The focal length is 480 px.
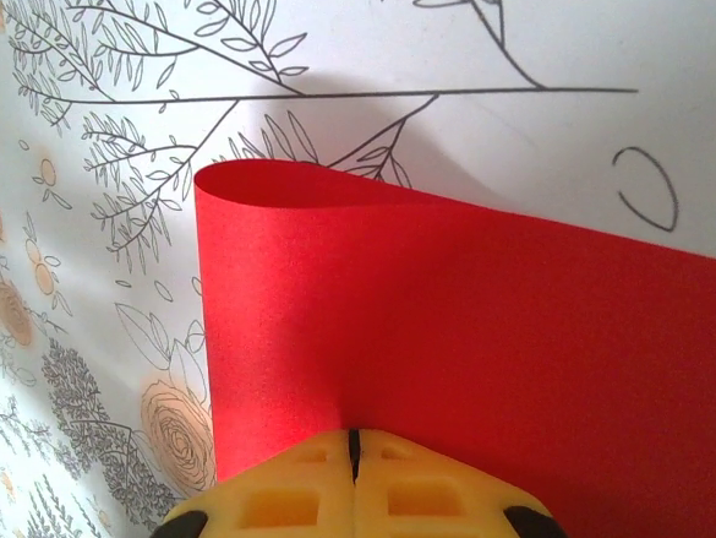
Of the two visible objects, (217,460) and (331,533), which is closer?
(331,533)

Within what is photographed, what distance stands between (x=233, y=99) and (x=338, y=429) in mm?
65

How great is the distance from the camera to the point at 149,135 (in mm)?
106

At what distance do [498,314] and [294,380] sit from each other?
0.044m

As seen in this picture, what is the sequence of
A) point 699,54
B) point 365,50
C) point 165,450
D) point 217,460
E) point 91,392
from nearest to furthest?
point 699,54 < point 365,50 < point 217,460 < point 165,450 < point 91,392

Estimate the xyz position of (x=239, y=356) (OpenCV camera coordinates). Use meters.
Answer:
(-0.026, 0.019, 0.103)

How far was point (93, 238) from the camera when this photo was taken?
13.3 centimetres

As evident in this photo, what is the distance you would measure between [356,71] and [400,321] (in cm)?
4.0

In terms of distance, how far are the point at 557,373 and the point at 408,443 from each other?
29 millimetres

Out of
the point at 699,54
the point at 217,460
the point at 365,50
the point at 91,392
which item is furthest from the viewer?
the point at 91,392

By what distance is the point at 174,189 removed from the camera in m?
0.106

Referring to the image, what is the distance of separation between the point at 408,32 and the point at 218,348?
76mm

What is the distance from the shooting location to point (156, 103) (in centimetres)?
10.2

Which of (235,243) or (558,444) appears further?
(235,243)

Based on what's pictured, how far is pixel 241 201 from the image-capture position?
8.9cm

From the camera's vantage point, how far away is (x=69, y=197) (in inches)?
5.32

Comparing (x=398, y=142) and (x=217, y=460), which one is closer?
(x=398, y=142)

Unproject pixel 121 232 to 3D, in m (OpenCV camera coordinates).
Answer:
(-0.062, -0.010, 0.124)

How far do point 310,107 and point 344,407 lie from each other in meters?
0.055

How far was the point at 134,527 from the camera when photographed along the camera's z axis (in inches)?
6.91

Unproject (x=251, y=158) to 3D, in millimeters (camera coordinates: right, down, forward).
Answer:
(-20, -21, 91)

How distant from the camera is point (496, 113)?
0.063 m

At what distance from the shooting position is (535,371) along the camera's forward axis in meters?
0.072
